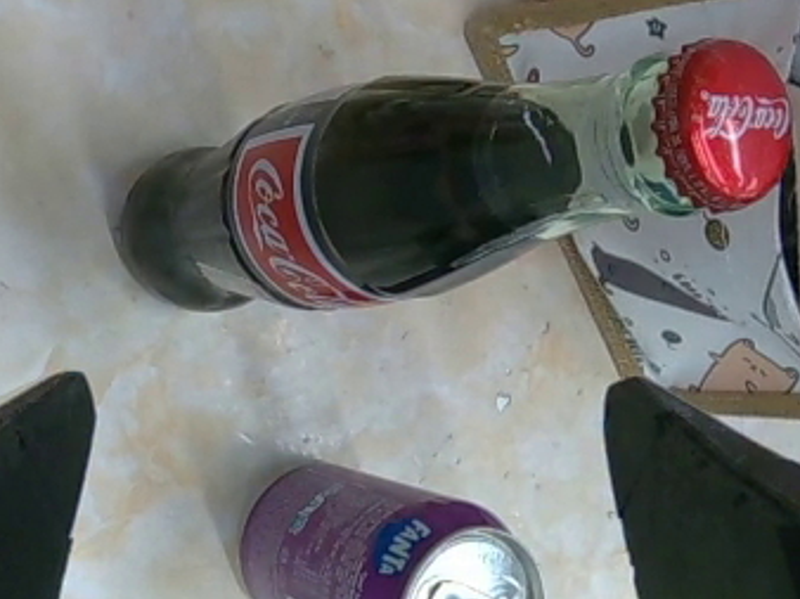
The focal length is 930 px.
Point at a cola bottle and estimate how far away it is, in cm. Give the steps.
Location: (391, 188)
Edges: (436, 78), (472, 276)
Apparent span = √((472 − 436)² + (276 − 78)²) = 201 px
Actual span ≈ 4.4 cm
Distance from the camera = focal length × actual span ÷ apparent span = 930 × 4.4 ÷ 201 = 20.4 cm
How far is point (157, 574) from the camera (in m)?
0.35
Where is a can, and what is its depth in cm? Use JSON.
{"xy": [396, 578], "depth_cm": 27.0}
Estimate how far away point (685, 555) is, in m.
0.11
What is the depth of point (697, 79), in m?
0.14
